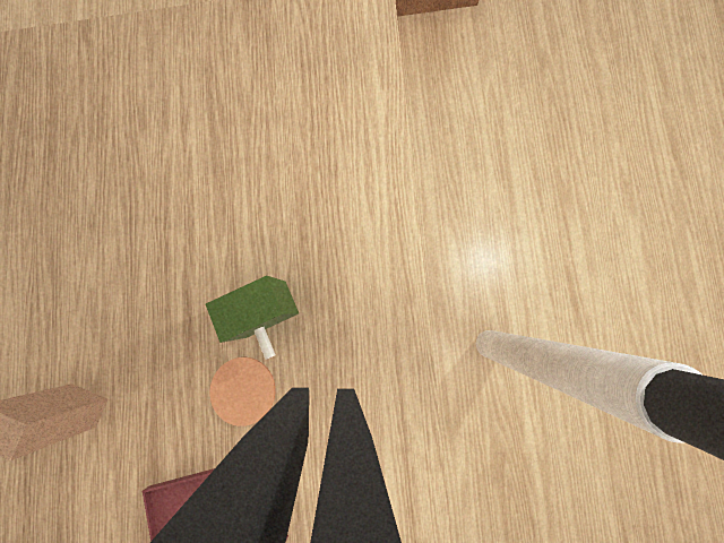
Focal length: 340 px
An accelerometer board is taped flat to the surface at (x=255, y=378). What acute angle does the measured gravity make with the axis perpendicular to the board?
0 degrees
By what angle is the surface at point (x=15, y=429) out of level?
1 degree
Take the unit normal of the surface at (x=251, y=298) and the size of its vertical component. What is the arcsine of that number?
90 degrees
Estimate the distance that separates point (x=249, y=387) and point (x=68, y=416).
20.8 cm
